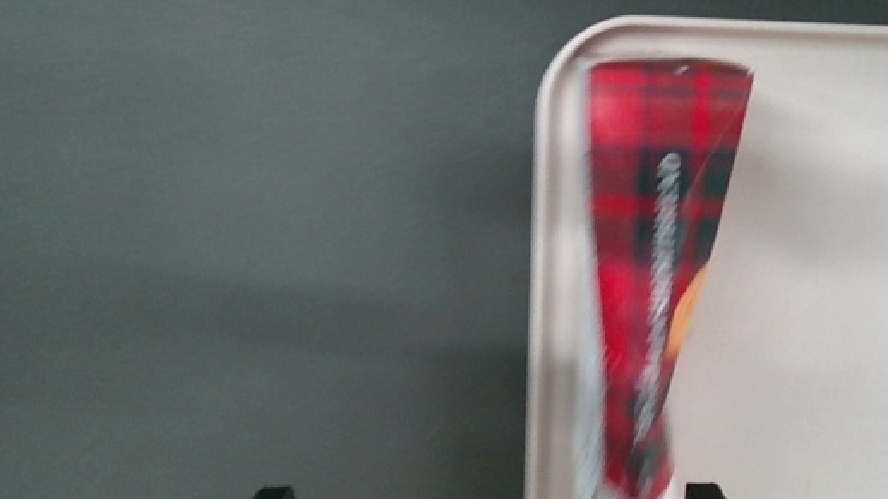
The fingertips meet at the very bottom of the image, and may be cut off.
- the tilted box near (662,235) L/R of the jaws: Right.
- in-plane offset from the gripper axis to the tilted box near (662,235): Right: 4.5cm, up: 6.1cm.
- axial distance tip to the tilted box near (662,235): 1.5cm.
